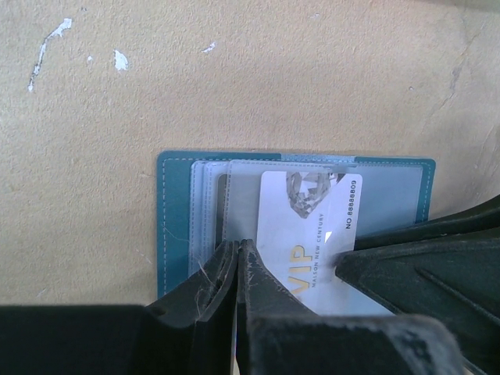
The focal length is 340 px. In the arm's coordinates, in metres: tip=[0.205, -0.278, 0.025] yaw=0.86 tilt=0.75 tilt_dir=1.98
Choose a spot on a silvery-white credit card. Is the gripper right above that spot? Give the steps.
Silvery-white credit card: at (309, 199)
Spot straight below the gripper: (227, 236)
Gap right in the image ≈ 0.037 m
Gap up in the image ≈ 0.018 m
Image right, in the arm's axes = (cos(yaw), sin(yaw)) = (cos(0.86), sin(0.86)) = (0.652, 0.758)
Image up, in the arm's axes = (-sin(yaw), cos(yaw)) = (-0.758, 0.652)
Move = gap right * image right + gap up * image up = 0.037 * (0.652, 0.758) + 0.018 * (-0.758, 0.652) = (0.010, 0.040) m
Target = tip + move = (0.205, -0.278) + (0.010, 0.040) = (0.215, -0.238) m
Length of the move = sqrt(0.010^2 + 0.040^2) = 0.041 m
Lined up (within 0.02 m)? 0.041 >= 0.02, so no
